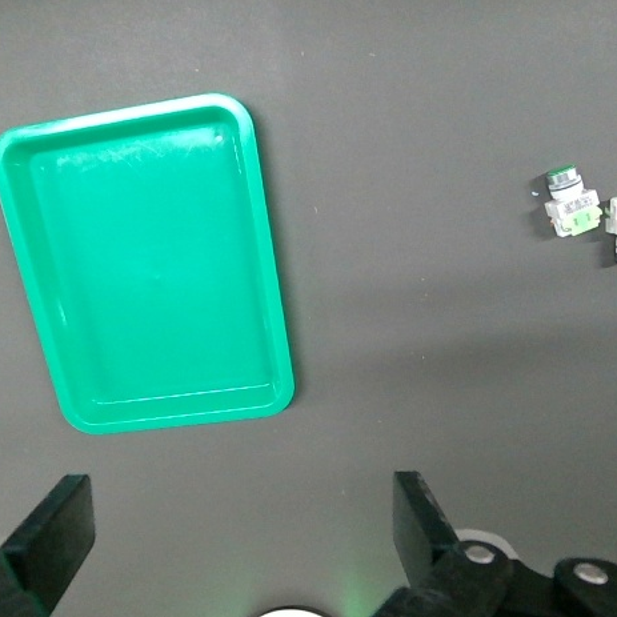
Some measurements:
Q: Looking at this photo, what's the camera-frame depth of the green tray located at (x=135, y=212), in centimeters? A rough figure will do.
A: about 54 cm
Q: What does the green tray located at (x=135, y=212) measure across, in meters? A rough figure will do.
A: about 0.27 m
